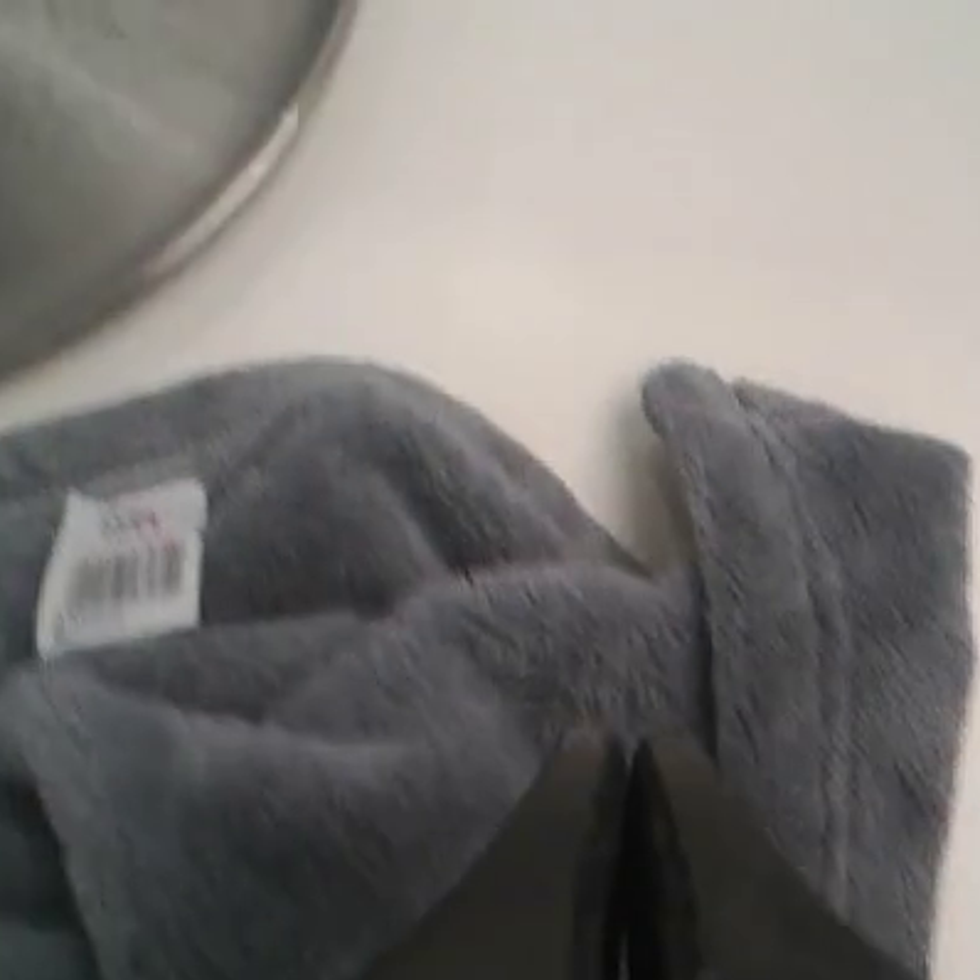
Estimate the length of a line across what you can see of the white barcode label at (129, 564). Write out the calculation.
Real span ≈ 3.3 cm
Edges: (43, 576), (204, 554)
Span in the image = √((204 - 43)² + (576 - 554)²) = 162 px
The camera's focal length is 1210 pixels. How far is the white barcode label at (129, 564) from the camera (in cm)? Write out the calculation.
Depth = focal length × real span / span in the image = 1210 × 3.3 / 162 = 24.6 cm
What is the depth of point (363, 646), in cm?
22.2
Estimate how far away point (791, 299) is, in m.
0.281
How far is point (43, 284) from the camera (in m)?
0.279
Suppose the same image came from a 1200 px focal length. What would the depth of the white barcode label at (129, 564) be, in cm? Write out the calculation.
Depth = focal length × real span / span in the image = 1200 × 3.3 / 162 = 24.4 cm
